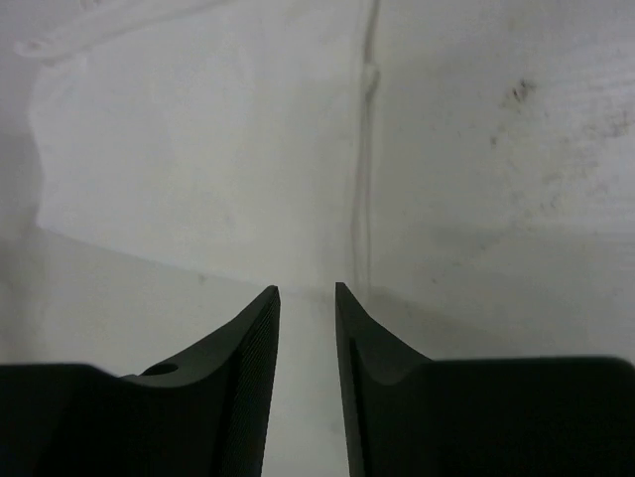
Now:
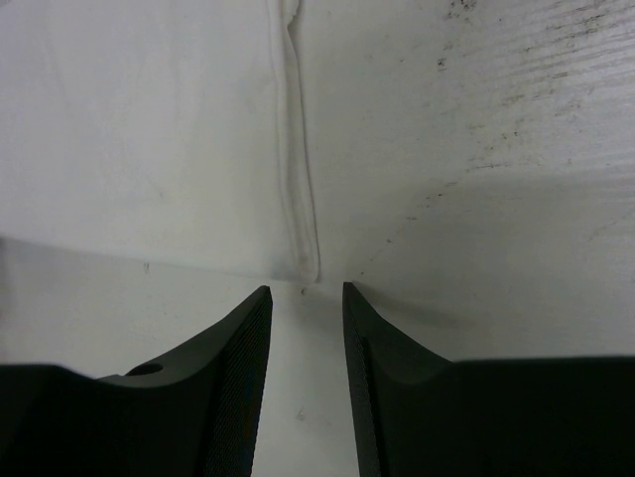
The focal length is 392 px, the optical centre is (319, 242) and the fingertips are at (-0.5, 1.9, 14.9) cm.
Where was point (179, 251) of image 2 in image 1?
[235, 266]
